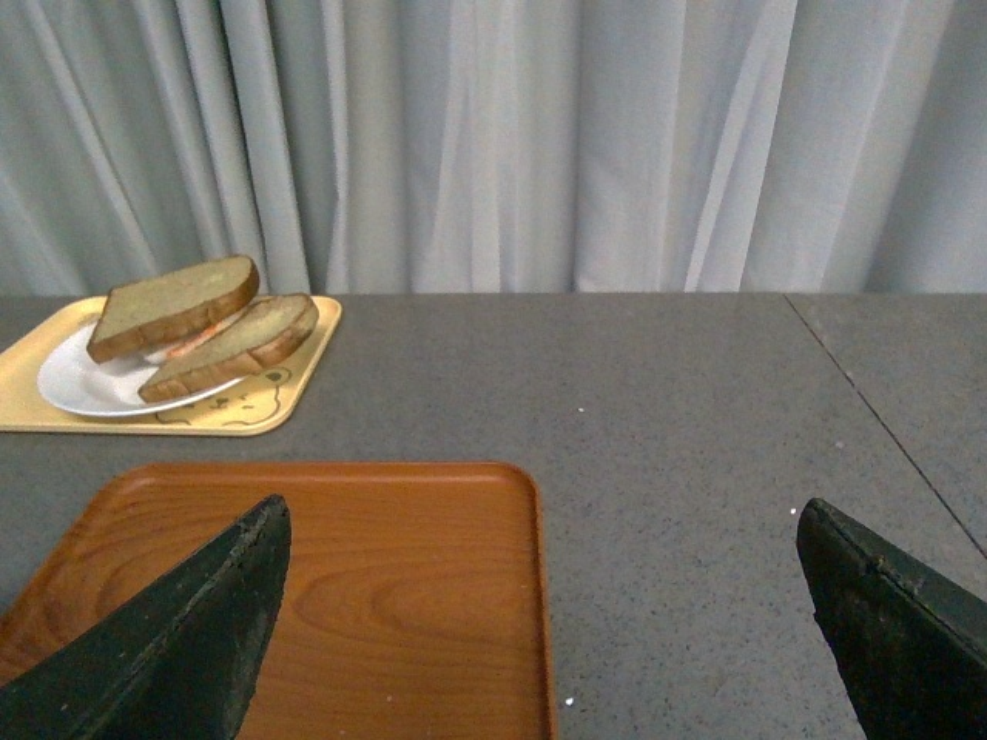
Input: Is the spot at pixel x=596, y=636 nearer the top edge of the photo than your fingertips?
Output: No.
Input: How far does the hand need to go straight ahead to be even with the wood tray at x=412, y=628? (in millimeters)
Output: Around 151 mm to go.
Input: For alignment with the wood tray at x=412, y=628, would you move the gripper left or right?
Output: Left.
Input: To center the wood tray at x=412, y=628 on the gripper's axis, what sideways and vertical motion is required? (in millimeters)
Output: Shift 54 mm to the left and 224 mm down.
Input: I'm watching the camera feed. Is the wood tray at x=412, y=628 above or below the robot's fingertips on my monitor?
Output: In the photo, the wood tray at x=412, y=628 is below the robot's fingertips.
